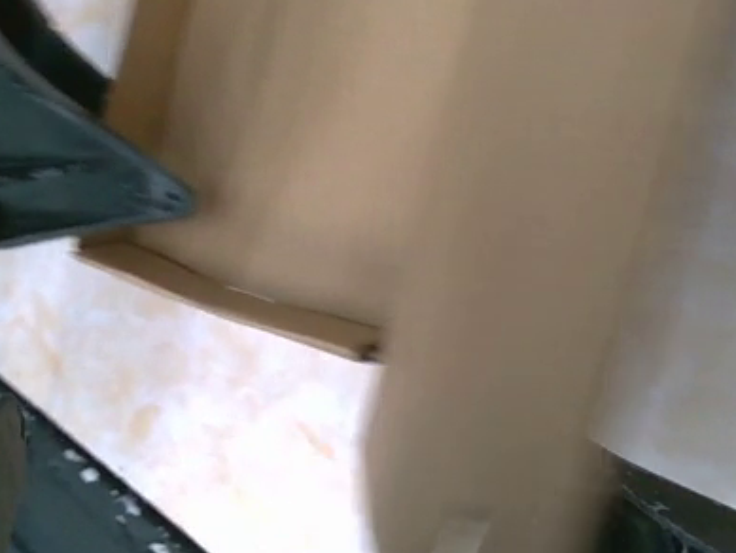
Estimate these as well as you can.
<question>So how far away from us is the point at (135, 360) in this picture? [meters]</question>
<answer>Around 0.359m</answer>
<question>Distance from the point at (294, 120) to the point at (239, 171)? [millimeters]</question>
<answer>Around 31mm</answer>
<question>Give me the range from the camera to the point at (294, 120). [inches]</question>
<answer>Around 12.0in</answer>
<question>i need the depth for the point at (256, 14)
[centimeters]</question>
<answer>Around 31.9cm</answer>
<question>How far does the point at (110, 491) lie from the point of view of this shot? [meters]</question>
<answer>Around 0.359m</answer>
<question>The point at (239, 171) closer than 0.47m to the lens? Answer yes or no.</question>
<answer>Yes</answer>
